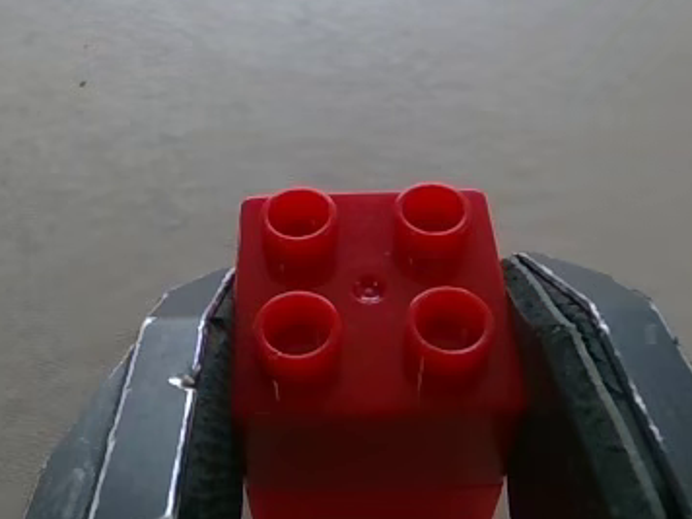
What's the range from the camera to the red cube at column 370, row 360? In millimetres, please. Approximately 80 millimetres
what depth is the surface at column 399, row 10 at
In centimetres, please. Approximately 18.7 centimetres
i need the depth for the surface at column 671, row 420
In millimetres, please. Approximately 64 millimetres
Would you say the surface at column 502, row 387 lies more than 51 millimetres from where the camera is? Yes
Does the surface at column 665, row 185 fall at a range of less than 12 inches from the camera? Yes
